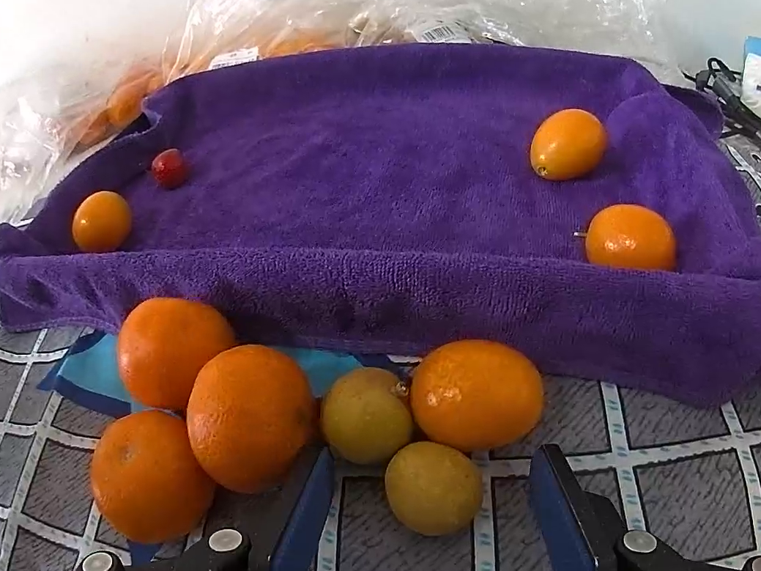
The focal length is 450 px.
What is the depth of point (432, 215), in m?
0.183
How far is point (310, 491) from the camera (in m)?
0.092
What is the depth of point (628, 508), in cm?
11.2
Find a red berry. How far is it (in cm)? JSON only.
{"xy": [168, 168], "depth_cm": 20.8}
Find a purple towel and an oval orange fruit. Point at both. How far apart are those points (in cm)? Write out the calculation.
Purple towel: at (364, 201), depth: about 19.2 cm
Oval orange fruit: at (478, 396), depth: about 11.2 cm
Offset across the image: about 8.6 cm
Depth offset = 19.2 - 11.2 = 8.0 cm
Total distance = sqrt(offset across the image^2 + depth offset^2) = sqrt(8.6^2 + 8.0^2) = 11.7 cm
